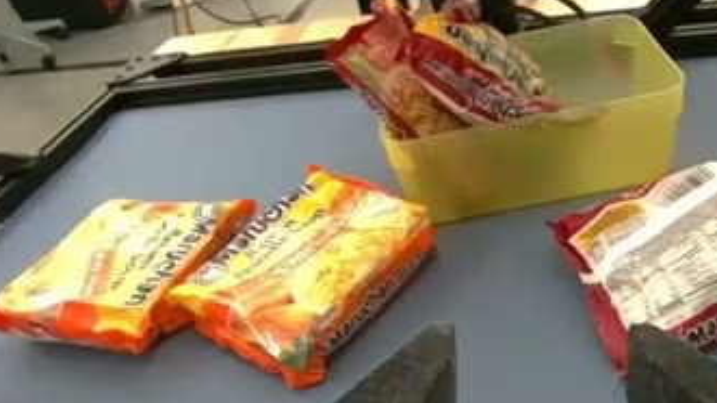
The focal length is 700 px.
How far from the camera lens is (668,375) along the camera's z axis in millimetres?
80

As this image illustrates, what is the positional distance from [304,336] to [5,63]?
12.739 ft

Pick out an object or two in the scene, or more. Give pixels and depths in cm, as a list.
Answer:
- bin [538,161]: 42.4 cm

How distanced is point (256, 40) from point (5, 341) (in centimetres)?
43.0

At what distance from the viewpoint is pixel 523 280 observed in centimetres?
38.3

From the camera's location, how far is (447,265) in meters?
0.411

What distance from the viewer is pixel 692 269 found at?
12.06 inches

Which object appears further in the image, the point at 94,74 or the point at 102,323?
the point at 94,74

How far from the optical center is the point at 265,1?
355.2cm

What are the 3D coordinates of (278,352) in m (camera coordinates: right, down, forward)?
(-0.038, 0.074, 0.355)

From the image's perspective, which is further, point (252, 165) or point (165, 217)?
point (252, 165)

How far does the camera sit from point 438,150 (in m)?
0.418

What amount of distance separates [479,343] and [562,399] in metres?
0.056

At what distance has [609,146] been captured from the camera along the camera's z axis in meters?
0.416

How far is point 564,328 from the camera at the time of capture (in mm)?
345

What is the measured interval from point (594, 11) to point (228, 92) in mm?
346

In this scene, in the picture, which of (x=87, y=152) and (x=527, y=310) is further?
(x=87, y=152)

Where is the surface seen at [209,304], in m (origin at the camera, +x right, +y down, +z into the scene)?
(-0.078, 0.055, 0.392)
